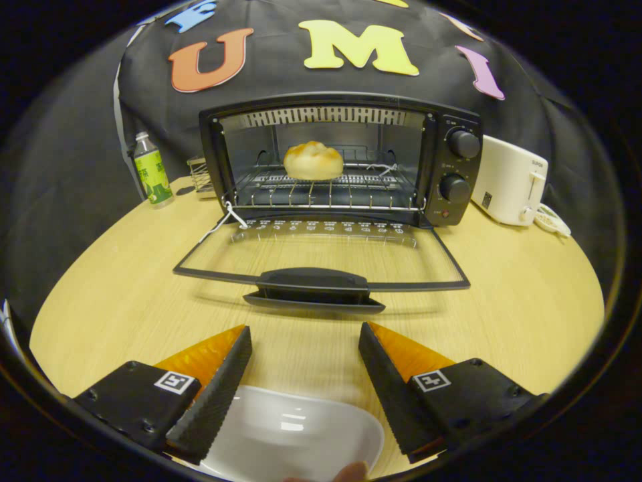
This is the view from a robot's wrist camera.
The estimated depth of the surface at [136, 191] from the camera is 62 centimetres.
The distance from the camera to the surface at [252, 266] is 23 centimetres.
The camera sees the surface at [473, 257] at a depth of 23 centimetres.
Comparing the surface at [370, 106] and the surface at [311, 245], the smaller distance from the camera belongs to the surface at [370, 106].
From the lens, the surface at [261, 146] is about 35 centimetres away.
From where the picture was taken, the surface at [148, 255] is about 25 centimetres away.
